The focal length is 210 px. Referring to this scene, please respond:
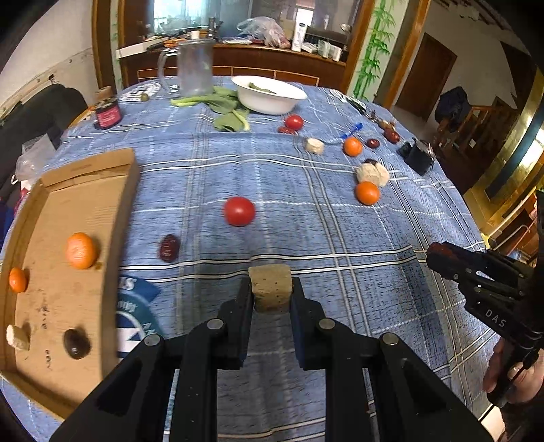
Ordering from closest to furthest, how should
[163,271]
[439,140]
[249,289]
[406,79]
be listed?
[249,289], [163,271], [439,140], [406,79]

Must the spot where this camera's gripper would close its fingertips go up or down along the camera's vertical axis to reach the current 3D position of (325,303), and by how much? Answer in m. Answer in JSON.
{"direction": "down", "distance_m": 0.033}

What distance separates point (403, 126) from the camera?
49.1cm

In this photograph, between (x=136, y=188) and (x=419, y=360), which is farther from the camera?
(x=136, y=188)

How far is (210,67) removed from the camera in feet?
1.079

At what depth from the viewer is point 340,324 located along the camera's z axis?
2.83 inches

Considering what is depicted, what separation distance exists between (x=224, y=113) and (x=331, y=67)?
2.354 feet

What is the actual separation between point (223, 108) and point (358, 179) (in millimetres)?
278

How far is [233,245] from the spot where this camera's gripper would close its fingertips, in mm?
77

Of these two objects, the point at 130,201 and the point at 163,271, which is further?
the point at 130,201

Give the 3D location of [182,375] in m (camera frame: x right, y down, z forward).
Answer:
(-0.026, 0.043, 0.046)

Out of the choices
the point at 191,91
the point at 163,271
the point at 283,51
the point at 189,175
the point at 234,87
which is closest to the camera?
the point at 163,271

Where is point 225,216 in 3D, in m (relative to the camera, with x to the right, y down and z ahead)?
(-0.045, -0.013, 0.203)

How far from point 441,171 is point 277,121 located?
391 mm

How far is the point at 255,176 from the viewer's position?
0.837 ft

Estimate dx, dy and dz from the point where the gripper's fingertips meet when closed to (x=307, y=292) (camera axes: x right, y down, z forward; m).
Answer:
(0.034, 0.023, 0.051)

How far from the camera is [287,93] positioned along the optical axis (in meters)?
0.379

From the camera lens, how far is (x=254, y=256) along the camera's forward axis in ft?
0.634

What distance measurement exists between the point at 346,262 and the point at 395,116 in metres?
3.996

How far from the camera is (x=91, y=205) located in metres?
0.191

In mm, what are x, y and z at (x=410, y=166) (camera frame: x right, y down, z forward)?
(292, -130, 353)

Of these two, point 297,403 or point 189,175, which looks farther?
point 189,175

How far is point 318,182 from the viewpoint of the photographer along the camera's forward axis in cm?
27.0

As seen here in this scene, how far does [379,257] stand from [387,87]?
1.036m

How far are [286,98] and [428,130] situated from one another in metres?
4.547

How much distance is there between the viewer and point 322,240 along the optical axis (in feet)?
0.712

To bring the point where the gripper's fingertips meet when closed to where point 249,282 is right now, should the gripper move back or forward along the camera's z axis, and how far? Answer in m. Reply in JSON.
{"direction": "back", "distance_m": 0.024}
